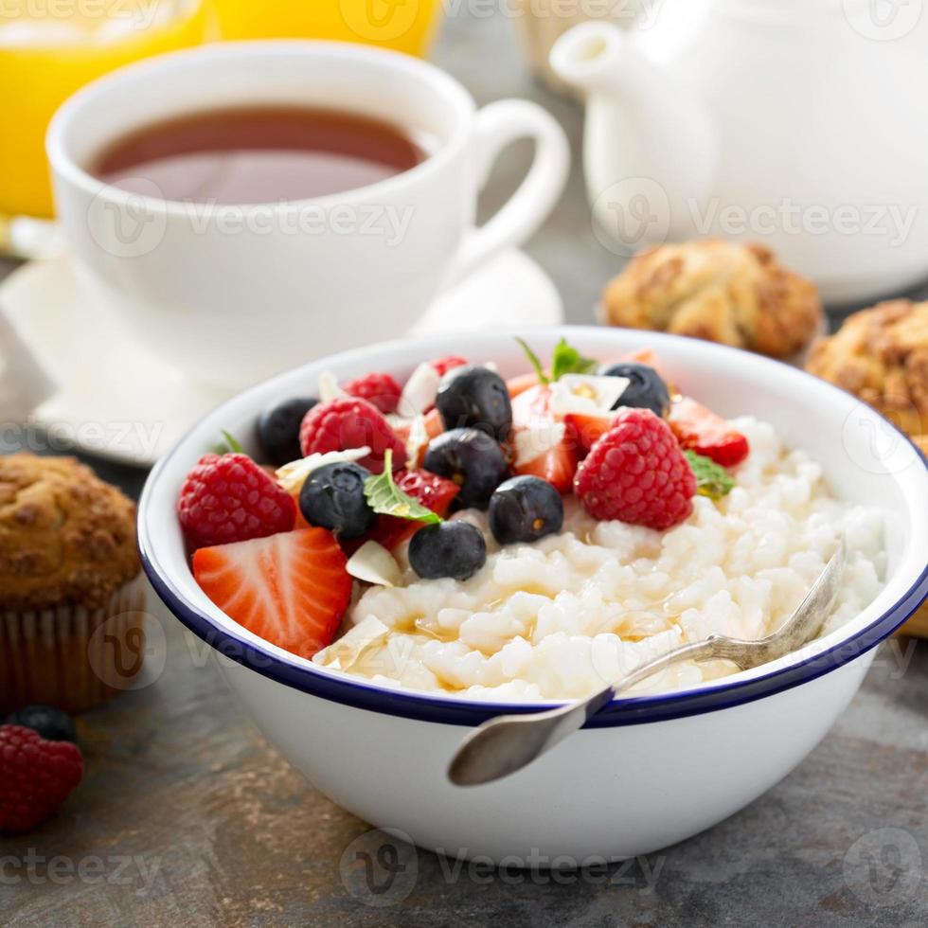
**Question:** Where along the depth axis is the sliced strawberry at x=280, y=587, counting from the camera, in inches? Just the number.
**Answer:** 15.7

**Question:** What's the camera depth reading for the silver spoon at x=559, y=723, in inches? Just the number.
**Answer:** 13.6

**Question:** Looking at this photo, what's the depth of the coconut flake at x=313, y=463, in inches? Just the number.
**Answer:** 16.4

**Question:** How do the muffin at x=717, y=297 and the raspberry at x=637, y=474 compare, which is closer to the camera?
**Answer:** raspberry

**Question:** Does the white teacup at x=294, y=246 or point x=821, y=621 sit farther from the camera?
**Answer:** white teacup at x=294, y=246

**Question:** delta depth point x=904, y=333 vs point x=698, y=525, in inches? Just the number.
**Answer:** 4.1

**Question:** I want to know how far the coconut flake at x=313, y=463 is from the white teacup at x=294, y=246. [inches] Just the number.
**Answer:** 4.1

